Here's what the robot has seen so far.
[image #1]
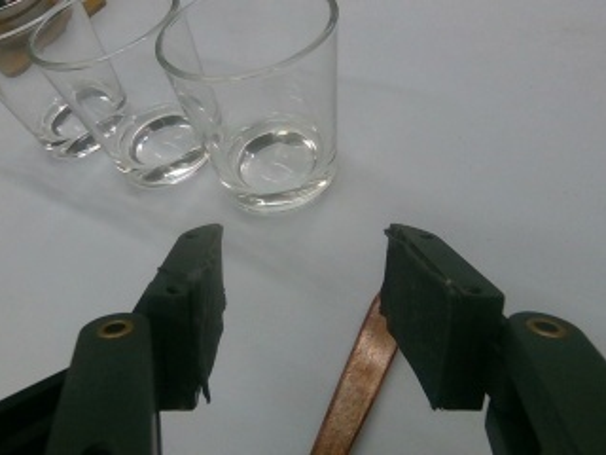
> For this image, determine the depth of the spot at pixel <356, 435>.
5.7 inches
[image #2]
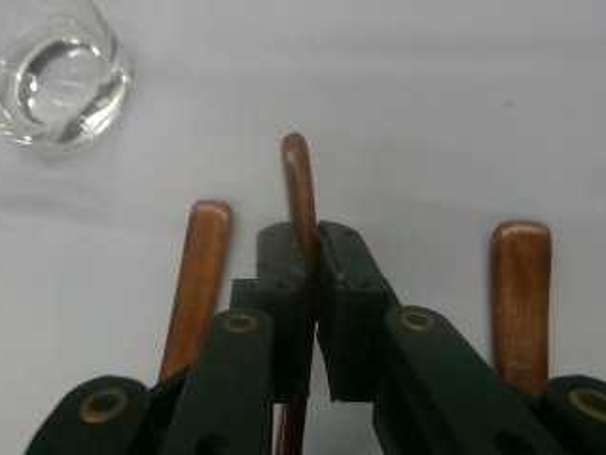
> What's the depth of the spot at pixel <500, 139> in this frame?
5.7 inches
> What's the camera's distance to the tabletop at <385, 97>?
6.2 inches
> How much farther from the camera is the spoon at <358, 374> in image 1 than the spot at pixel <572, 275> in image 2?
1.0 inches
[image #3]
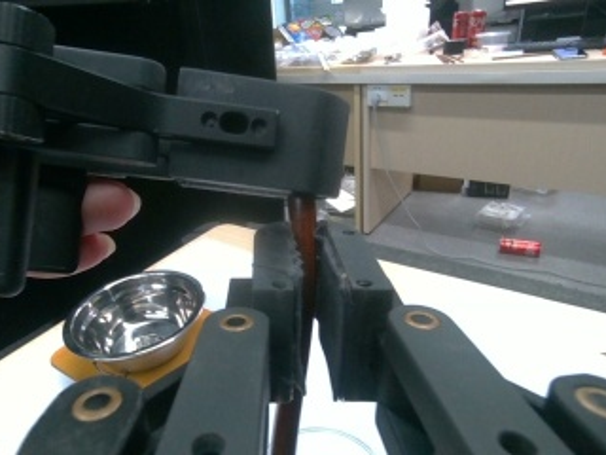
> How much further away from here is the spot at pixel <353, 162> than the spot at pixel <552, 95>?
19.5 inches
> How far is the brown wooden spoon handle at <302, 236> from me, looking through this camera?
3.8 inches
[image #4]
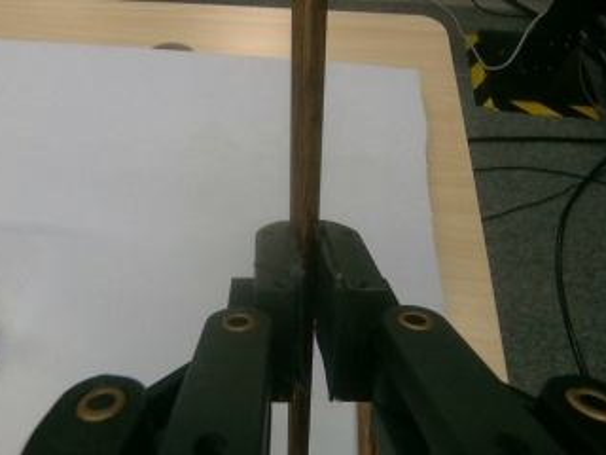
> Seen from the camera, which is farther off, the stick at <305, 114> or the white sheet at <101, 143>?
the white sheet
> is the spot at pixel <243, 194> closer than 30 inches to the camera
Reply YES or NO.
YES
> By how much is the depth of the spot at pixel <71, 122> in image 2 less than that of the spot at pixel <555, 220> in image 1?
1.3 inches
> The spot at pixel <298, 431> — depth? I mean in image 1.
5.9 inches
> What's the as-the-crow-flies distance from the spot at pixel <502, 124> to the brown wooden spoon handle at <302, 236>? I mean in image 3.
61.9 inches
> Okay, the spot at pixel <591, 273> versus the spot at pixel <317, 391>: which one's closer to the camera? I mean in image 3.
the spot at pixel <317, 391>
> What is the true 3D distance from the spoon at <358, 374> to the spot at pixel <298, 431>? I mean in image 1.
1.2 inches
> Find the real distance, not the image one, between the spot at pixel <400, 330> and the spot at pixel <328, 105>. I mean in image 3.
1.7 inches
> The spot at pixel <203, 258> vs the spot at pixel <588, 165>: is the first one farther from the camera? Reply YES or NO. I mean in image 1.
NO
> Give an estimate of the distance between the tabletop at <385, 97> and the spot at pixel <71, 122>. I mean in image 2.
4.9 inches
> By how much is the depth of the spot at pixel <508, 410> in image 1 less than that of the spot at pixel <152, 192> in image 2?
3.6 inches
